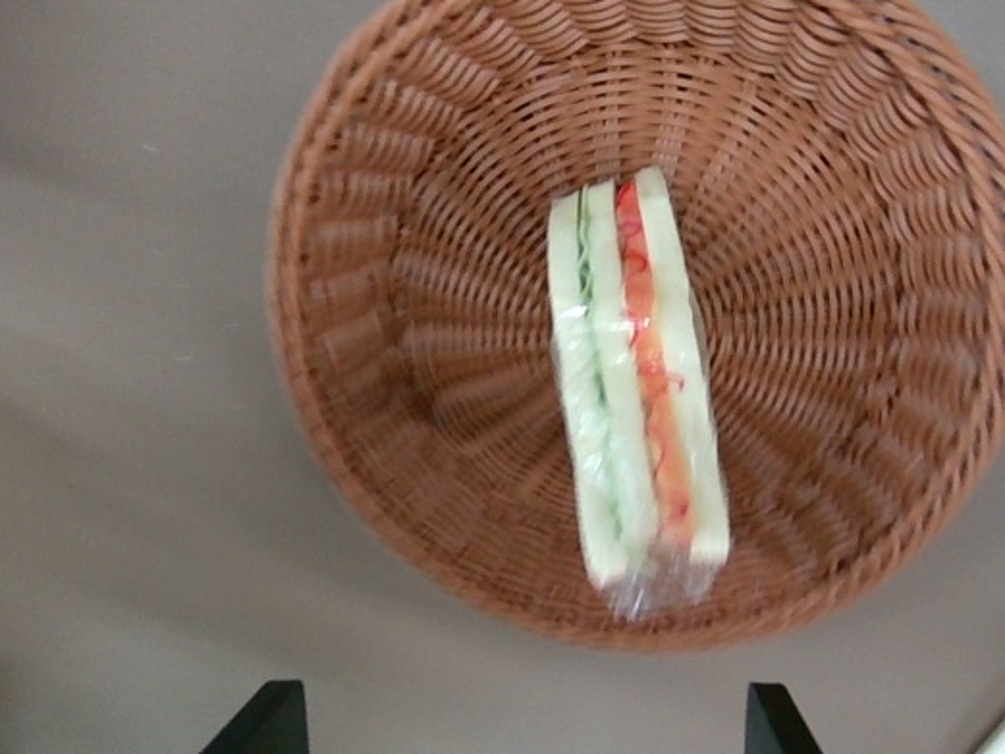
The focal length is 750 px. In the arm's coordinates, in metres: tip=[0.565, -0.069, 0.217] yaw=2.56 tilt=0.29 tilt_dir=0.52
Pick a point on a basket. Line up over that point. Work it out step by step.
Basket: pixel (828, 143)
Spot straight below the gripper: (588, 488)
Gap right in the picture ≈ 0.082 m
Gap up in the picture ≈ 0.105 m
Picture right, in the arm's axes = (cos(yaw), sin(yaw)) = (cos(2.56), sin(2.56)) = (-0.836, 0.549)
Picture up, in the arm's axes = (-sin(yaw), cos(yaw)) = (-0.549, -0.836)
Move = gap right × picture right + gap up × picture up = 0.082 × (-0.836, 0.549) + 0.105 × (-0.549, -0.836) = (-0.126, -0.043) m
Target = tip + move = (0.565, -0.069) + (-0.126, -0.043) = (0.439, -0.112) m
Length of the move = √((-0.126)² + (-0.043)²) = 0.133 m
Already lined up (within 0.02 m)? 0.133 ≥ 0.02, so no
